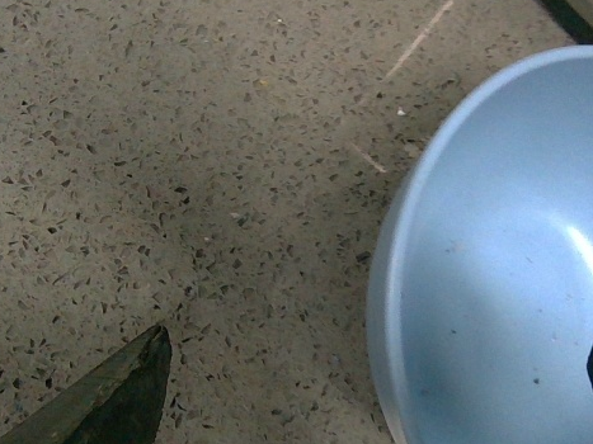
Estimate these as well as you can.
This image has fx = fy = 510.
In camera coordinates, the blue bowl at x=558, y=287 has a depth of 17 cm.
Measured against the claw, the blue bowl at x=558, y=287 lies right.
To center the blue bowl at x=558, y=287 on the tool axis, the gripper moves 7 cm right and 3 cm down.
